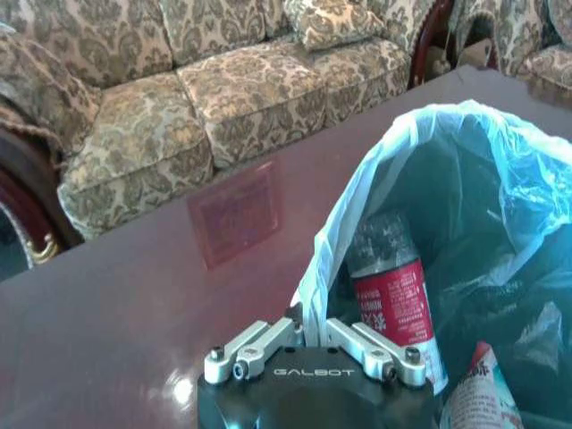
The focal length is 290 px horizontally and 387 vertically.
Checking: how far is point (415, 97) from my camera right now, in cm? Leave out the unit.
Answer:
104
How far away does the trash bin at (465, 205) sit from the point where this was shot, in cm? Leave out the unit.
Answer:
27
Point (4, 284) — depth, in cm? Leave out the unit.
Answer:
64
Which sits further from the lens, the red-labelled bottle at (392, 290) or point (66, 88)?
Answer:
point (66, 88)
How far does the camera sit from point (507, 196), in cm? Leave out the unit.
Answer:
25
